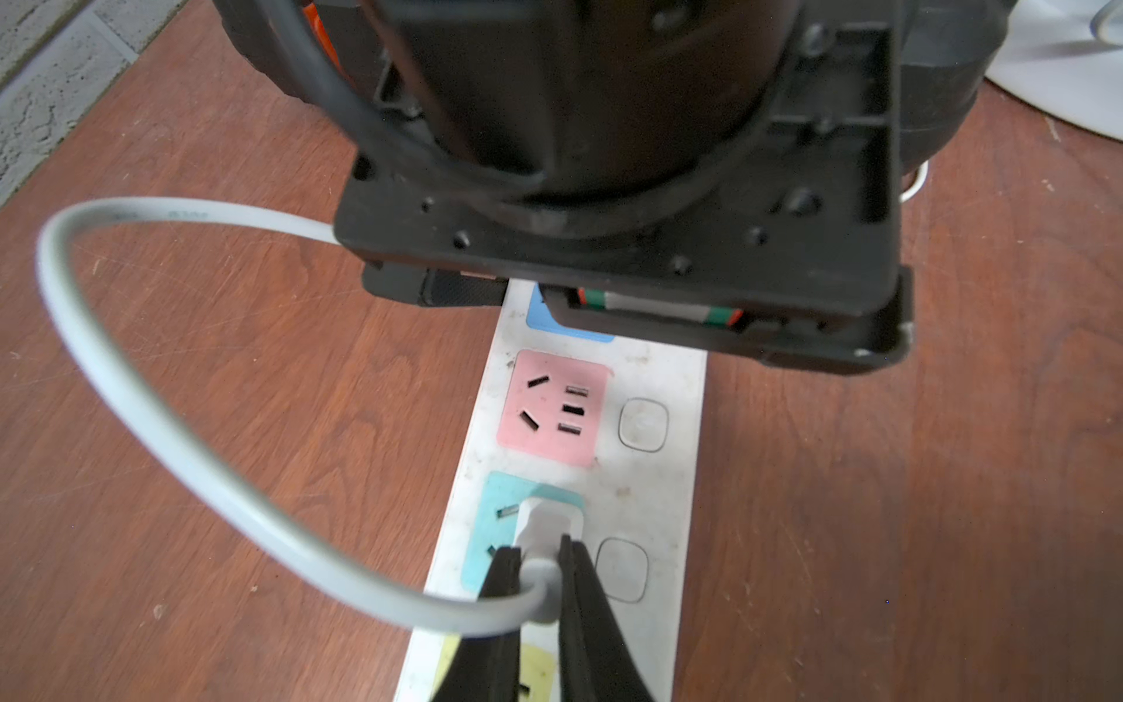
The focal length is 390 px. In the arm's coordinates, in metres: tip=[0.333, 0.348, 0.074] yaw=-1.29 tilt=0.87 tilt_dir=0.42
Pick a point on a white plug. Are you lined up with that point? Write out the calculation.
White plug: at (540, 551)
Where the gripper would land if lowered straight down: (549, 571)
Offset right in the picture ≈ -0.001 m
Offset up in the picture ≈ 0.004 m
Picture right, in the arm's axes = (cos(yaw), sin(yaw)) = (cos(-1.29), sin(-1.29)) = (0.277, -0.961)
Picture up, in the arm's axes = (-sin(yaw), cos(yaw)) = (0.961, 0.277)
Move = offset right × picture right + offset up × picture up = -0.001 × (0.277, -0.961) + 0.004 × (0.961, 0.277) = (0.004, 0.002) m
Target = tip + move = (0.333, 0.348) + (0.004, 0.002) = (0.337, 0.350) m
Length of the move = √(0.004² + 0.002²) = 0.004 m
Lined up (within 0.02 m)? 0.004 < 0.02, so yes
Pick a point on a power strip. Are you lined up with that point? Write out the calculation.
Power strip: at (633, 493)
Where the gripper would land if lowered straight down: (549, 571)
Offset right in the picture ≈ 0.022 m
Offset up in the picture ≈ 0.019 m
Picture right, in the arm's axes = (cos(yaw), sin(yaw)) = (cos(-1.29), sin(-1.29)) = (0.277, -0.961)
Picture up, in the arm's axes = (-sin(yaw), cos(yaw)) = (0.961, 0.277)
Move = offset right × picture right + offset up × picture up = 0.022 × (0.277, -0.961) + 0.019 × (0.961, 0.277) = (0.024, -0.016) m
Target = tip + move = (0.333, 0.348) + (0.024, -0.016) = (0.357, 0.332) m
Length of the move = √(0.024² + (-0.016)²) = 0.029 m
Lined up (within 0.02 m)? 0.029 ≥ 0.02, so no
